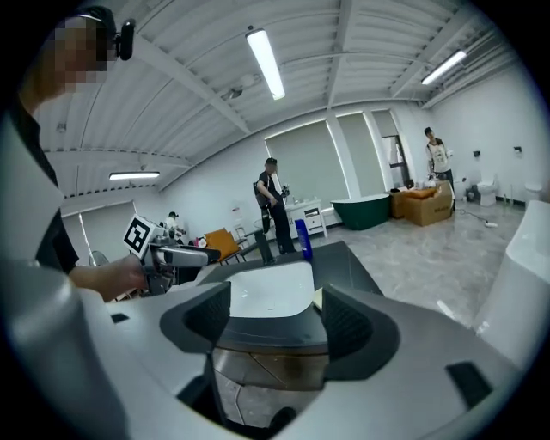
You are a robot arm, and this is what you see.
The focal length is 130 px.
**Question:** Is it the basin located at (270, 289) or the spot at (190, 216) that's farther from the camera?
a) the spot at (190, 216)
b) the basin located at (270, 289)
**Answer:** a)

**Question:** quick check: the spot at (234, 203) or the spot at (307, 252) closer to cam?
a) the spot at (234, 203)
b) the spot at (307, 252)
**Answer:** b)

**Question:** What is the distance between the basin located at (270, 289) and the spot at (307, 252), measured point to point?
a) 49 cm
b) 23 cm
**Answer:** b)

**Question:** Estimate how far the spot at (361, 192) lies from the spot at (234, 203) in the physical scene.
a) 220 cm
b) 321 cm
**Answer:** b)

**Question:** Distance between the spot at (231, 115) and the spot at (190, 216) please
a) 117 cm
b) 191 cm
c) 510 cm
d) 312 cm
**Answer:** d)

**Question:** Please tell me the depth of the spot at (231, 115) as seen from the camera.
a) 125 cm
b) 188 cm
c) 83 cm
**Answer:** b)

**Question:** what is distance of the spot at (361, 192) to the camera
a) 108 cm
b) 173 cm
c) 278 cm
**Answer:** c)

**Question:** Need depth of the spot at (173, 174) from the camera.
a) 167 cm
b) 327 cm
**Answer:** b)

